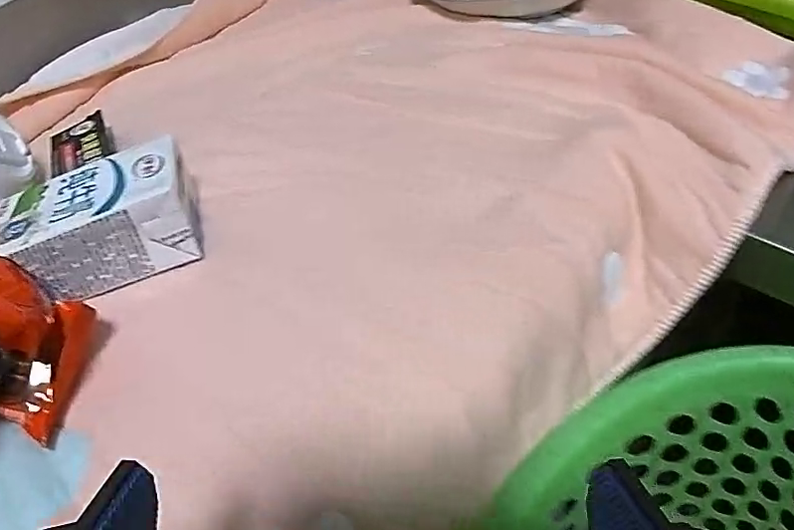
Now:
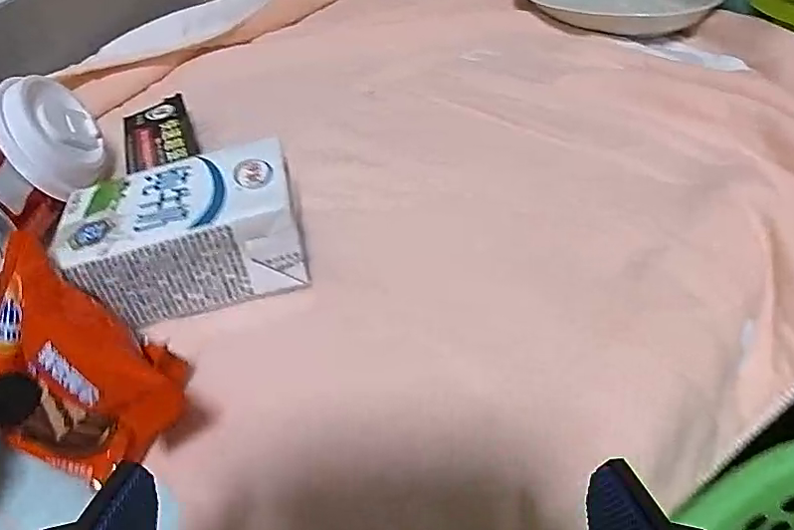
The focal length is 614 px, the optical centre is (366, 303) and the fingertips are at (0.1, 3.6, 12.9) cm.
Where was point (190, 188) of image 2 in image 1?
[96, 184]
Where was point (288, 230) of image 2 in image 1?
[178, 211]
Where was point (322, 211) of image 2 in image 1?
[217, 198]
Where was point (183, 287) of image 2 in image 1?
[94, 269]
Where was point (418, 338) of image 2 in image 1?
[292, 293]
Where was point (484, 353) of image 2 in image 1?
[352, 303]
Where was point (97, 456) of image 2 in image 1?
[25, 403]
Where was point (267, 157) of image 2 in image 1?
[161, 152]
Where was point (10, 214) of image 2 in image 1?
out of view
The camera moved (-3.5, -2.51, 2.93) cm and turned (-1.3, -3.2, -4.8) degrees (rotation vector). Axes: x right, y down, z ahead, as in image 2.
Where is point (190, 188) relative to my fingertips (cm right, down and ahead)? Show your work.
Match in image 1: (96, 184)
Lens distortion: too large to triangulate
Depth by eye ≈ 25.1 cm
Right of the camera ≈ -7.5 cm
Down from the camera ≈ -4.9 cm
From the fingertips = (right, down, depth) - fingertips = (-7.5, -4.9, 25.1) - (0.1, 3.6, 12.9) = (-7.6, -8.5, 12.2) cm
Between the fingers? no
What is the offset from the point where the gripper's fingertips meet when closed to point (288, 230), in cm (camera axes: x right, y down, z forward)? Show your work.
Match in image 1: (178, 211)
Lens distortion: too large to triangulate
Depth by eye ≈ 23.6 cm
Right of the camera = (x - centre x) · depth / focal length = (288 - 366) · 23.6 / 614 = -3.0 cm
Down from the camera = (y - centre y) · depth / focal length = (230 - 303) · 23.6 / 614 = -2.8 cm
From the fingertips = (right, down, depth) - fingertips = (-3.0, -2.8, 23.6) - (0.1, 3.6, 12.9) = (-3.1, -6.4, 10.7) cm
Between the fingers? no
